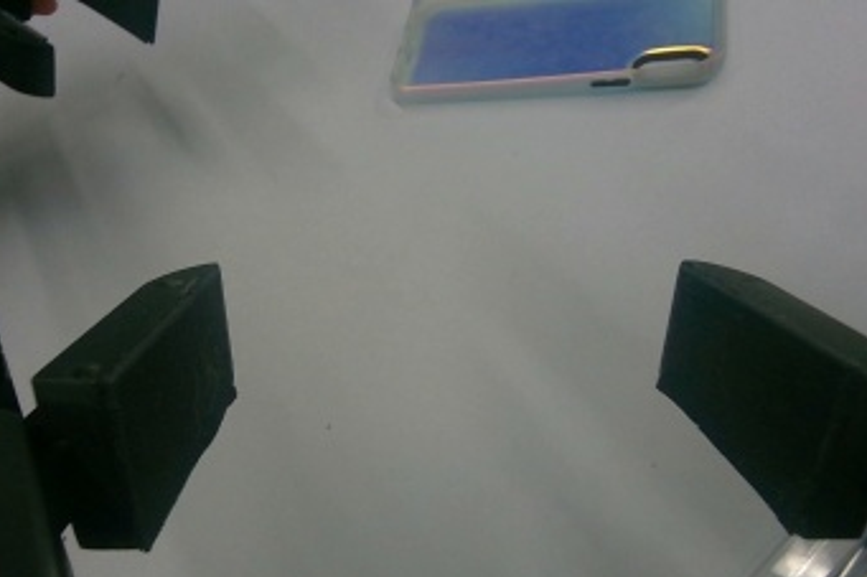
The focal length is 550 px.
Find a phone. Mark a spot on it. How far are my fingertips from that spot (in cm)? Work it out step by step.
Where the fingertips would meet: pixel (451, 347), depth ≈ 11.2 cm
Phone: pixel (486, 47), depth ≈ 27.0 cm
Ahead = object depth − fingertip depth = 27.0 − 11.2 = 15.8 cm
Right of the fingertips ≈ 3.0 cm
Down from the fingertips ≈ -13.6 cm
Total distance = √(ahead² + right² + down²) = √(15.8² + 3.0² + (-13.6)²) = 21.1 cm
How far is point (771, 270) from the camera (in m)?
0.183
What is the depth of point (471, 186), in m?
0.236
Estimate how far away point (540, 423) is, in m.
0.184
